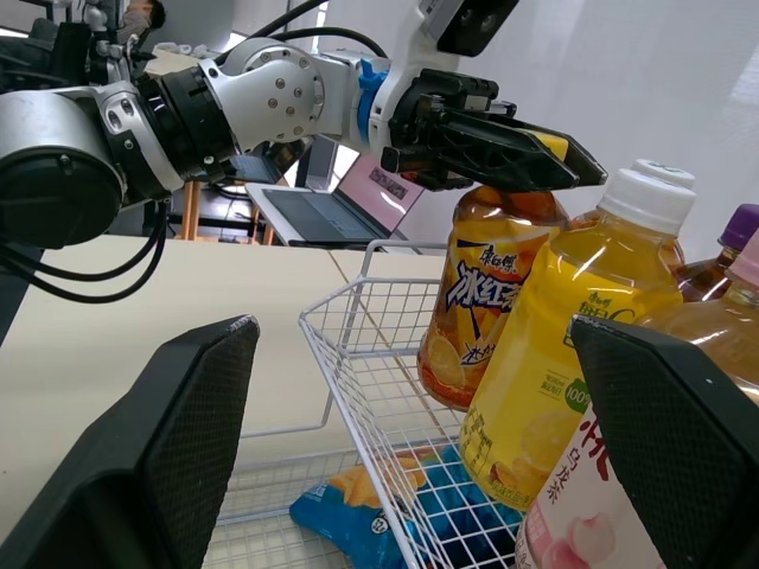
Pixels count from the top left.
Weighing the pink cap at (739, 269) against the white cap at (649, 202) for camera distance, the nearer is the pink cap.
Taking its longest dimension, the white cap at (649, 202) measures about 3.2 cm.
From the lens, the laptop at (327, 216) is about 121.8 cm away.
The distance from the white cap at (649, 202) to the pink cap at (739, 269) is 5.0 cm.
From the image, the width of the white cap at (649, 202) is estimated at 1.8 cm.
